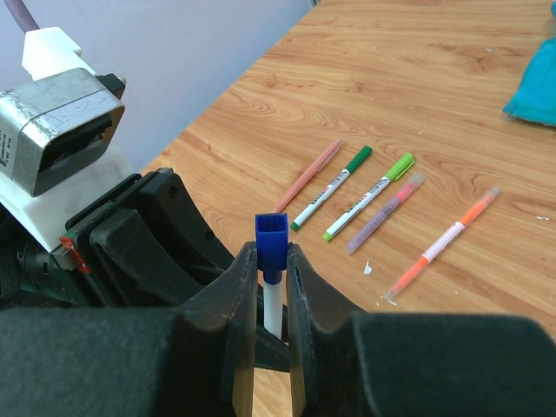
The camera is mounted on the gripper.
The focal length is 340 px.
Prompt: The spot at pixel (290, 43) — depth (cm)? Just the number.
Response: 69.5

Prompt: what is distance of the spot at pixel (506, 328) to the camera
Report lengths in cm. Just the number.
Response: 3.3

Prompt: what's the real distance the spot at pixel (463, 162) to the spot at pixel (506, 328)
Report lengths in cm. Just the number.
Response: 38.1

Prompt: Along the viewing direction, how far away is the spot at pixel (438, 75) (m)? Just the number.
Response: 0.457

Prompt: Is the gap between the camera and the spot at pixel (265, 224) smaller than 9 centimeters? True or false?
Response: false

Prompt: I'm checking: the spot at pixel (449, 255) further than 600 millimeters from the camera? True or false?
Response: false

